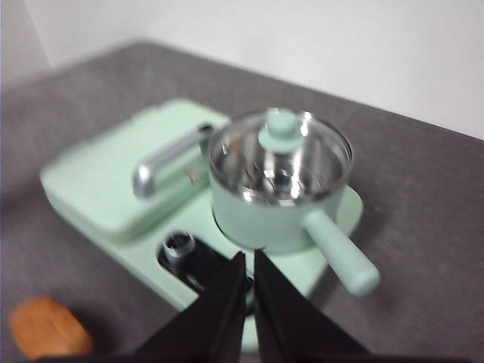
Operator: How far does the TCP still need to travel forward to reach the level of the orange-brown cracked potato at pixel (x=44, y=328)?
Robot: 15.0 cm
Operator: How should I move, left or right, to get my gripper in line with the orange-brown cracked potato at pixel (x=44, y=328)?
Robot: left
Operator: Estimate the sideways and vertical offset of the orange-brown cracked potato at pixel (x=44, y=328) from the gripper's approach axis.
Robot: left by 19.6 cm, down by 17.9 cm
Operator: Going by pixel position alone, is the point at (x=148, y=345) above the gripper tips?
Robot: no
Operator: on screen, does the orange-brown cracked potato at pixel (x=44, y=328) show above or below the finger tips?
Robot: below
